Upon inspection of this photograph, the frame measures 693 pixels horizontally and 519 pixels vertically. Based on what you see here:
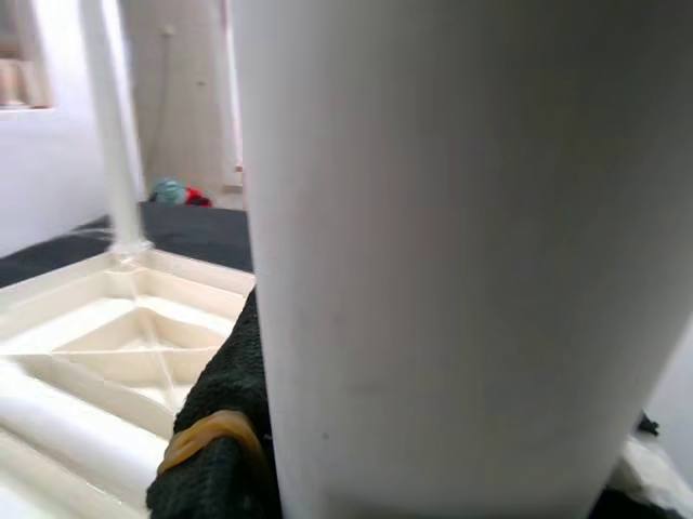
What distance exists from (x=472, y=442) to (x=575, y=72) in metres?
0.049

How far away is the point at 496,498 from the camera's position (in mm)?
66

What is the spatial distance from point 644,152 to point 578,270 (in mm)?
15

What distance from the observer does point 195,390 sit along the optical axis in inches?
2.79

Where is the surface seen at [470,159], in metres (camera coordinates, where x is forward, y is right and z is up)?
(0.048, 0.014, 0.011)

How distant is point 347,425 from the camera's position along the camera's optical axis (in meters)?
0.064

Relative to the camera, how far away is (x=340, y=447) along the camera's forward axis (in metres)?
0.066

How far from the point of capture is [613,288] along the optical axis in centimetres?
5.4

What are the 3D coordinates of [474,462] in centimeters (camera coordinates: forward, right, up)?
(6.3, 1.9, -3.0)

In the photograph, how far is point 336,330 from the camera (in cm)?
5.9

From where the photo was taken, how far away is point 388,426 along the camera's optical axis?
63 mm

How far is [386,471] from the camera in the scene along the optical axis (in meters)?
0.066

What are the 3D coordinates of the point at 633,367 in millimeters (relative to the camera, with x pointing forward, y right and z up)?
(60, 40, -15)

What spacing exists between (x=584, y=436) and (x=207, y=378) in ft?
0.190

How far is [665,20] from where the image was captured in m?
0.043

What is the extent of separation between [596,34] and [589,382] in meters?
0.043

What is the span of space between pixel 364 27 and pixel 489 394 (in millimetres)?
48
